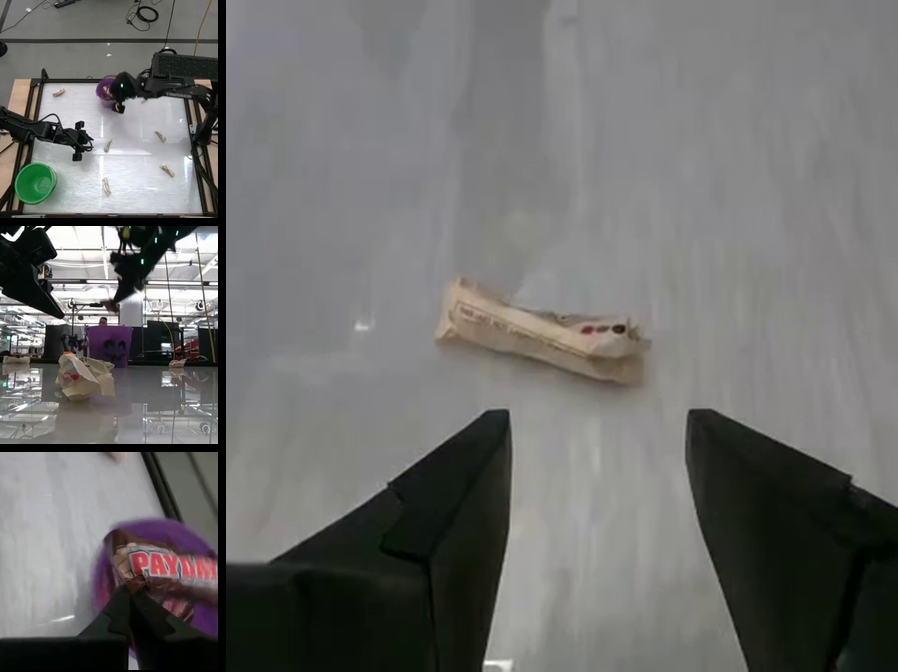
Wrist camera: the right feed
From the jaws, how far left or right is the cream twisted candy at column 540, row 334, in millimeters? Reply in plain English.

For the fingers to line up with the cream twisted candy at column 540, row 334, the hand should shift 12 mm left.

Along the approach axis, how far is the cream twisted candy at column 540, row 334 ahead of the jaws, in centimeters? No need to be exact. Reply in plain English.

For the fingertips to be even with the cream twisted candy at column 540, row 334, the arm must advance 9 cm.

